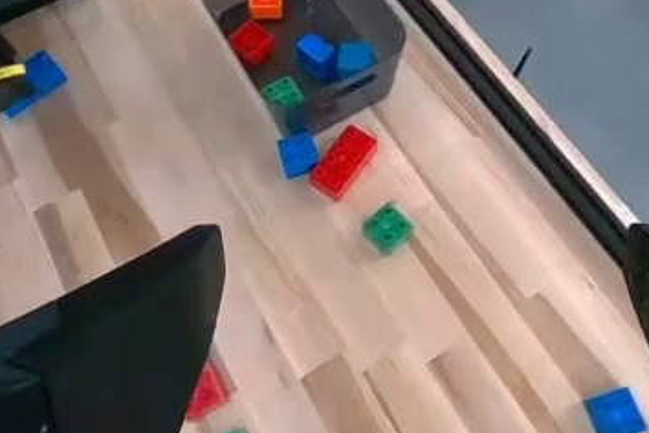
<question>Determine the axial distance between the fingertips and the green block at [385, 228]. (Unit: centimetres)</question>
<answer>35.4 cm</answer>
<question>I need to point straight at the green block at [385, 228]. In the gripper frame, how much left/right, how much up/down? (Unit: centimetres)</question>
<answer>left by 0.2 cm, then down by 18.6 cm</answer>
